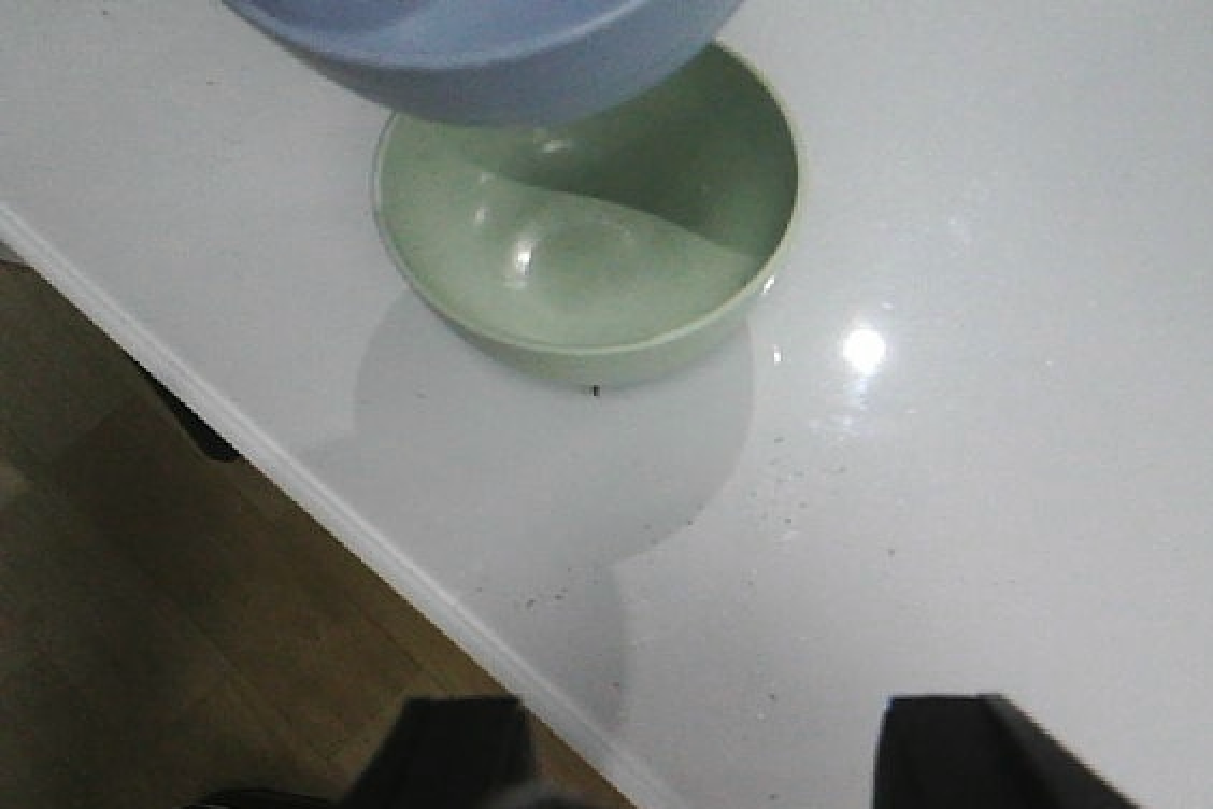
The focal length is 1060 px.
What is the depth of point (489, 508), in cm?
34.4
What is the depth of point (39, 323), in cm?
118.0
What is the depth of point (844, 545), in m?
0.34
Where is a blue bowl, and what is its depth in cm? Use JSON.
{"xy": [480, 63], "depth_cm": 20.8}
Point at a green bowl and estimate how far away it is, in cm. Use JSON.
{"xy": [598, 248], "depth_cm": 37.5}
